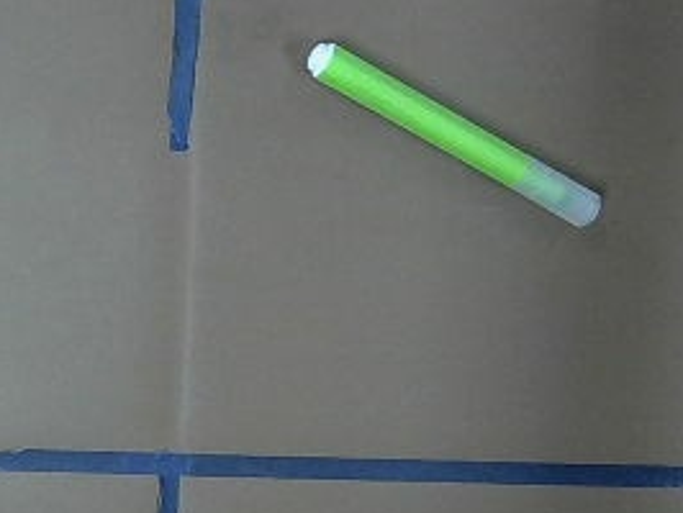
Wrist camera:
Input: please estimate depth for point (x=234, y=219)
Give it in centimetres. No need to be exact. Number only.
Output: 49
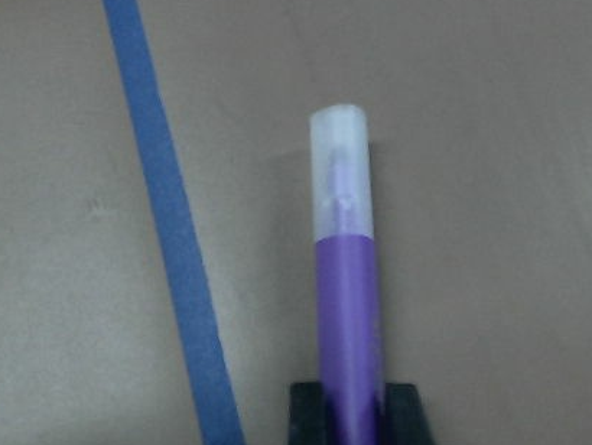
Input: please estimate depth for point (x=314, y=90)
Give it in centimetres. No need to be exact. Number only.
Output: 20
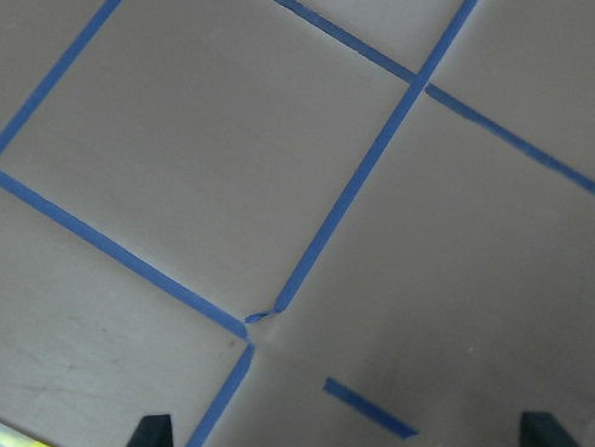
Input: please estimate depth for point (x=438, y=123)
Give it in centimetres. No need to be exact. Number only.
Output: 44
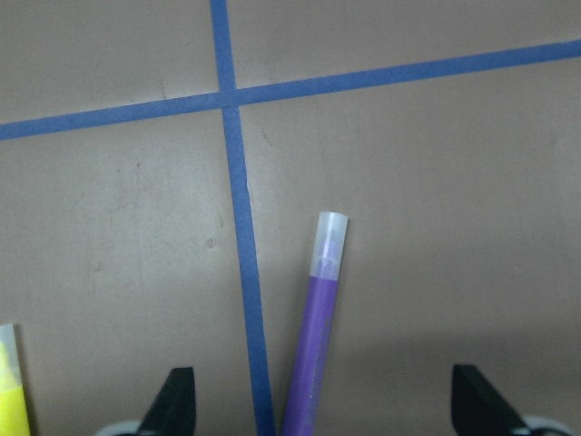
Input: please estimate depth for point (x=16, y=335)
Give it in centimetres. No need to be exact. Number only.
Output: 24
